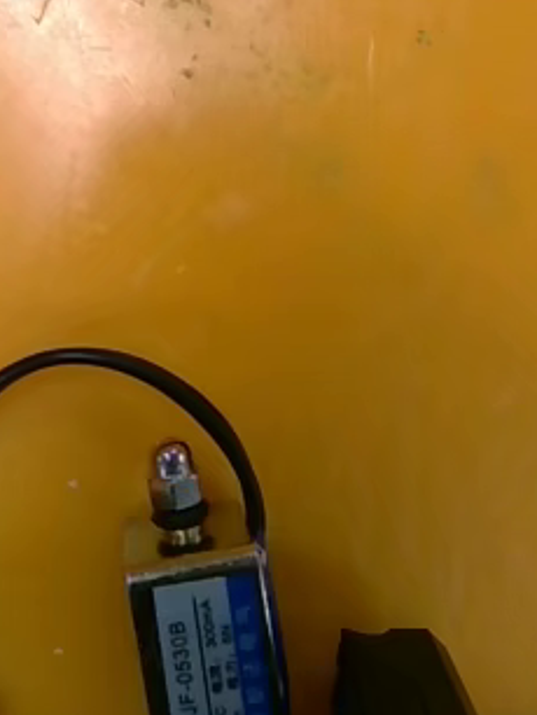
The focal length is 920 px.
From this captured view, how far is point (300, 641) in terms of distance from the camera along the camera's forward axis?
0.371ft

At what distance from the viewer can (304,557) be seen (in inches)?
4.39

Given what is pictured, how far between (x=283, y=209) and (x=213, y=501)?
0.034 meters

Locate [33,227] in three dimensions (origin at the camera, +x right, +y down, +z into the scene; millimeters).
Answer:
(-27, -15, 102)

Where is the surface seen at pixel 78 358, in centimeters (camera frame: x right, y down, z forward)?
(-2.2, 0.0, 10.5)

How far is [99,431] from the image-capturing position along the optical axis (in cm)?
10.7

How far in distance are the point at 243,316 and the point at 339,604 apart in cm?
3.5

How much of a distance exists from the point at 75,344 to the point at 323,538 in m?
0.036

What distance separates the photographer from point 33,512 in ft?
0.353

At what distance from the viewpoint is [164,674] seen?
9.8 centimetres

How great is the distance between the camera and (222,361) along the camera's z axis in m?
0.107

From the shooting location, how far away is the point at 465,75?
4.12 inches

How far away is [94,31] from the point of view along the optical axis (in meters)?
0.100

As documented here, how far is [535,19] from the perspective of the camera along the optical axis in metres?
0.104

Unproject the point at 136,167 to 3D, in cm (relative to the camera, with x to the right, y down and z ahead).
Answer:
(-1.5, -2.2, 10.3)

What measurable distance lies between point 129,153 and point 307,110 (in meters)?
0.021

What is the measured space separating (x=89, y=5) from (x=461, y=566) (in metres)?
0.077

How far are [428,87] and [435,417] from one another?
0.038 meters
